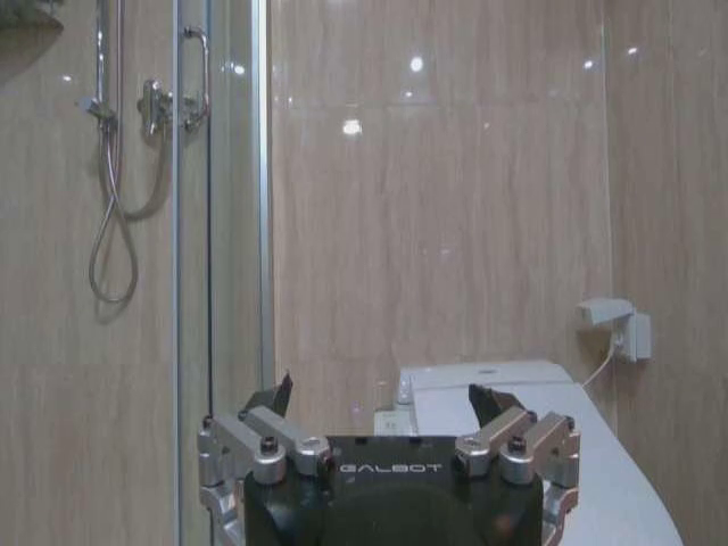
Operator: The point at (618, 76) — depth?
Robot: 106.0 centimeters
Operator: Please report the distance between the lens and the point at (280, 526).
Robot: 9.9 centimeters
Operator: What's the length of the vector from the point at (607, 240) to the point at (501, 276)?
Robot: 31.8 centimeters
